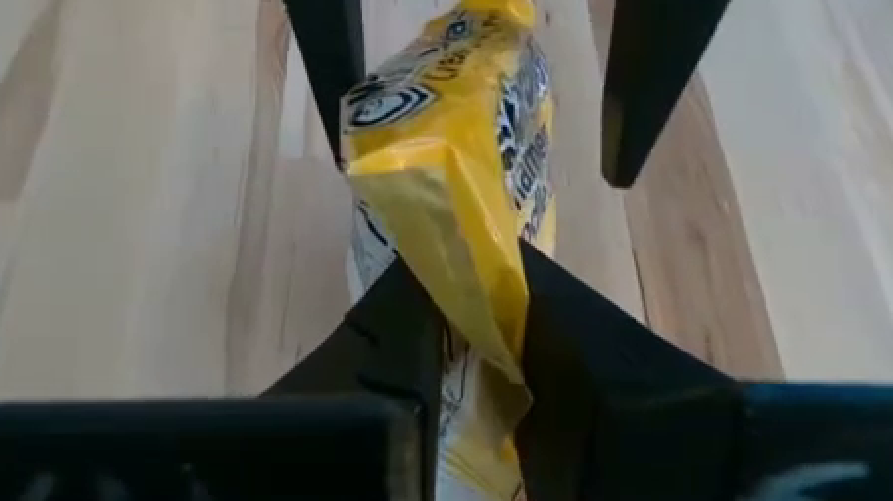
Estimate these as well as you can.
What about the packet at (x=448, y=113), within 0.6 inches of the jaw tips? no
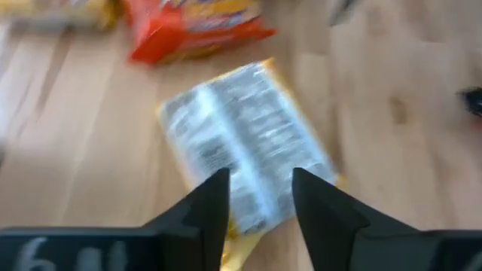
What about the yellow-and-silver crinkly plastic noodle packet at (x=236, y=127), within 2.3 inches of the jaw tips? no
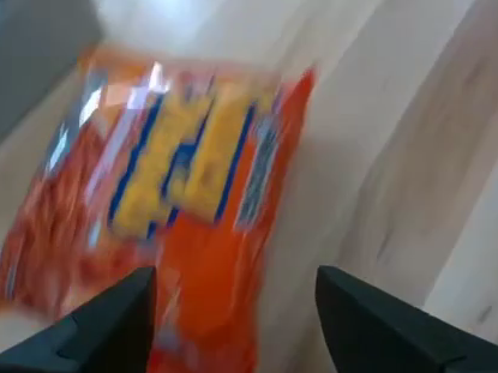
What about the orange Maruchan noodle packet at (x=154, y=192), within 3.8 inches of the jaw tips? yes
